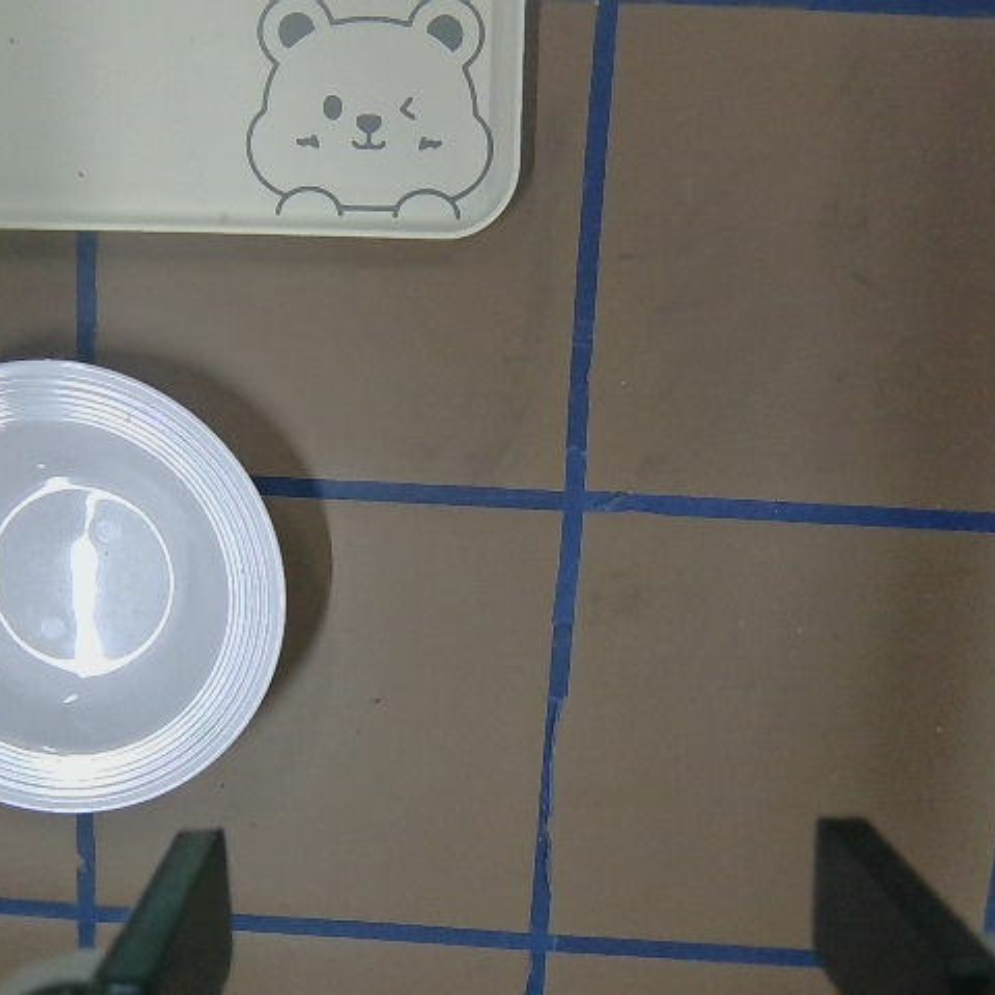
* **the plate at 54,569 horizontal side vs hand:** left
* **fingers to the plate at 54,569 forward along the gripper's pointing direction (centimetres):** 33
